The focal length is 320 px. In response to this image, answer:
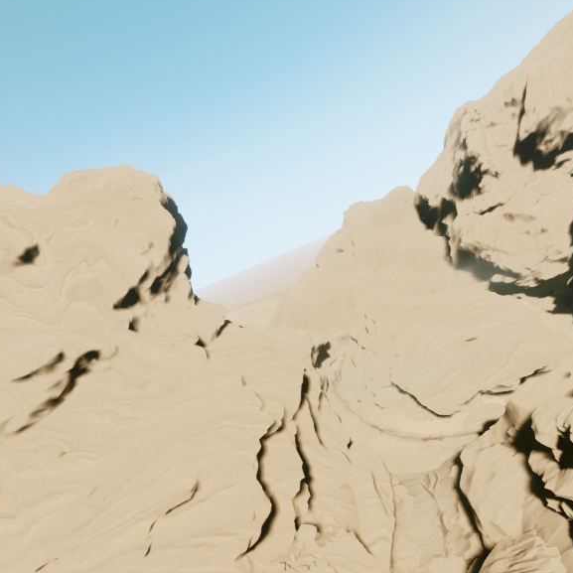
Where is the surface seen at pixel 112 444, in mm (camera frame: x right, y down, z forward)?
(-12867, 11739, 23810)

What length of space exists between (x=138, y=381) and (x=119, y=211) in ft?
55.5

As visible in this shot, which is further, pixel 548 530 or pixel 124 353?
pixel 124 353

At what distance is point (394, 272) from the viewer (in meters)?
79.0

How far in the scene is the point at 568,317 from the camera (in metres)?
53.7

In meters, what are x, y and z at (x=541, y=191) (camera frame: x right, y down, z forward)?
(49.60, -18.44, 60.65)

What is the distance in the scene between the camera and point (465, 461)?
2861 centimetres

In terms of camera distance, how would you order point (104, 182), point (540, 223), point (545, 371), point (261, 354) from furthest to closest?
point (540, 223) → point (545, 371) → point (104, 182) → point (261, 354)

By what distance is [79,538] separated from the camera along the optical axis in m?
19.7

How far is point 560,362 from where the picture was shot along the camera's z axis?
1539 inches

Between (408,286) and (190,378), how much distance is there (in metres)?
62.3

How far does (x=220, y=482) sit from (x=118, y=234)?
23.4 meters

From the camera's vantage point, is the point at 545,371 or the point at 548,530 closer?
the point at 548,530

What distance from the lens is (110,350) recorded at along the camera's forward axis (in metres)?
27.2

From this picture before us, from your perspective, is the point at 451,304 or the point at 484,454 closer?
the point at 484,454

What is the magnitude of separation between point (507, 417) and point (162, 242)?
36.2 meters

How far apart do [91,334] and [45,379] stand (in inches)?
176

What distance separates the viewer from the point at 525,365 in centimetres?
3947

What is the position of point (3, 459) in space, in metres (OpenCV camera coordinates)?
(-19.21, 11.77, 21.99)

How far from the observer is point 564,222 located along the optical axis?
5273 centimetres

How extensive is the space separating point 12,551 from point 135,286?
19552mm

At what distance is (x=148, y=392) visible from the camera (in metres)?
27.6

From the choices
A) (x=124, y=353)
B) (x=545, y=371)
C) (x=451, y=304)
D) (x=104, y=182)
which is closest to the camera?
(x=124, y=353)
